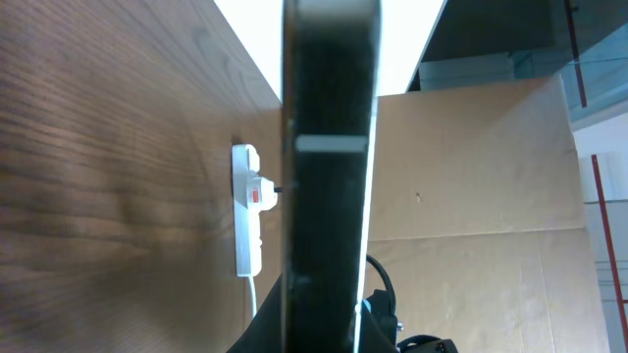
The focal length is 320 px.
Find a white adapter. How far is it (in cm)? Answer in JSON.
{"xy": [253, 187], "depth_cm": 48.9}
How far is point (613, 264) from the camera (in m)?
2.601
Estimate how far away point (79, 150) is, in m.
0.220
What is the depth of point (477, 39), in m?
2.303
